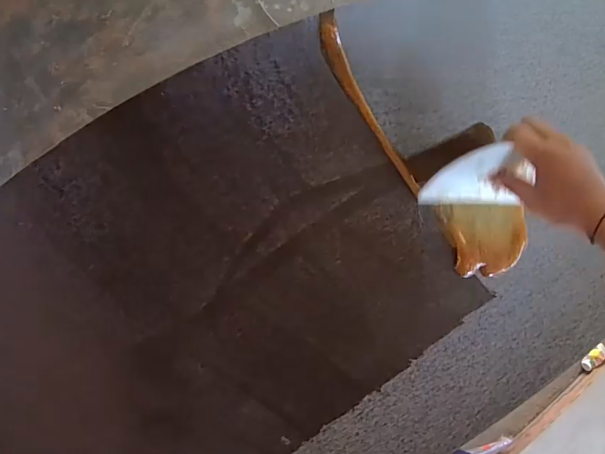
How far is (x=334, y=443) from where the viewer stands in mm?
452

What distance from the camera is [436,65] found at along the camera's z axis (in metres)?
0.418

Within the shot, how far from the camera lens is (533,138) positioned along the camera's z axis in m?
0.343

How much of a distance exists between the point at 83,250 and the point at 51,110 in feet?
2.145

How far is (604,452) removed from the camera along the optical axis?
3.782ft

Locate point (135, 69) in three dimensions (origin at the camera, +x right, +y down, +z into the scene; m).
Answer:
(-0.365, -0.343, 0.847)

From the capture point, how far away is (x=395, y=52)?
0.398 metres

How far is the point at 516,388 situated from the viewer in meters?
0.469

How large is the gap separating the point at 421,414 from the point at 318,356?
0.149m

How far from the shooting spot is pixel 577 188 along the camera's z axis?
325 mm

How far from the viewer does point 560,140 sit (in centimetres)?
34.1

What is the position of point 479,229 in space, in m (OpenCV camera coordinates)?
(0.201, 0.000, 0.469)

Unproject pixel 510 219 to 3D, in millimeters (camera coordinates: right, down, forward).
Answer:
(246, -14, 477)

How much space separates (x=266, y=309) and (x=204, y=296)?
6.4 centimetres

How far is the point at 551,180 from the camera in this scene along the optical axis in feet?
1.115
